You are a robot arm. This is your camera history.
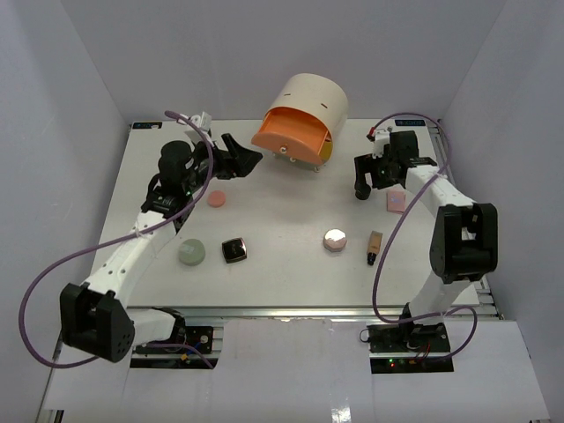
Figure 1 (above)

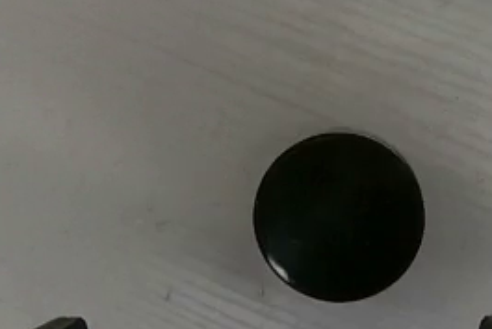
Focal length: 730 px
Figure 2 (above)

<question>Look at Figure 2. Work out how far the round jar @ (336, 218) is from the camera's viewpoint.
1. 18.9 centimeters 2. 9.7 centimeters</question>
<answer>1. 18.9 centimeters</answer>
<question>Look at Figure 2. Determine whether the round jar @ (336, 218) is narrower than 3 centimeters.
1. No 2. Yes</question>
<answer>1. No</answer>
